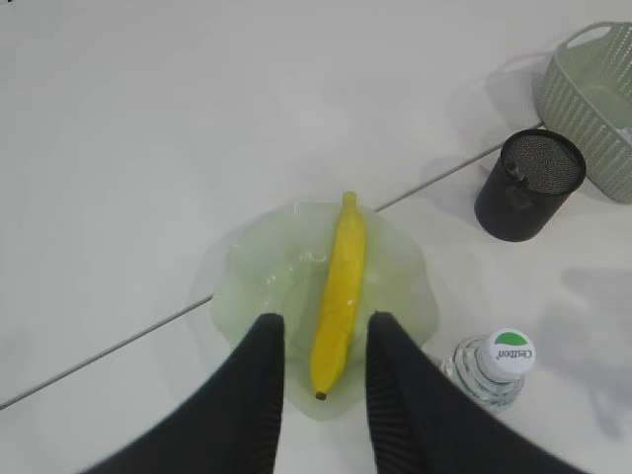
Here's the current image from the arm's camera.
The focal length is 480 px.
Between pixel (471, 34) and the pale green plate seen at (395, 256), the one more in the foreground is the pale green plate seen at (395, 256).
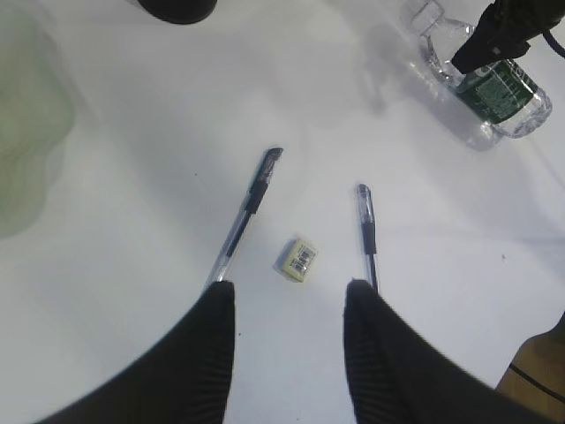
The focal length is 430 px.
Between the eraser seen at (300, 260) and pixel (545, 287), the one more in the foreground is the eraser seen at (300, 260).
